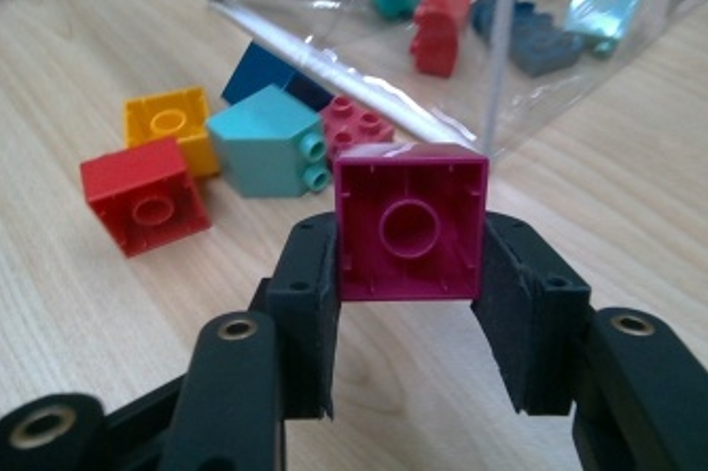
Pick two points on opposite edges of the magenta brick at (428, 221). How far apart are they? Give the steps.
Actual span ~ 3.0 cm
Edges: (340, 221), (484, 221)
Span in the image = 484 - 340 = 144 px
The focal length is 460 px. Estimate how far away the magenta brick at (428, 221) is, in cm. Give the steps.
Depth = focal length * actual span / span in the image = 460 * 3.0 / 144 = 9.6 cm
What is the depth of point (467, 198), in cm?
9.5
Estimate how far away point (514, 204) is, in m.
0.183
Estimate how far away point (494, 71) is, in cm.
16.2
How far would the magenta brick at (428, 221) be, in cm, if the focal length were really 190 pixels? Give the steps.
Depth = focal length * actual span / span in the image = 190 * 3.0 / 144 = 4.0 cm
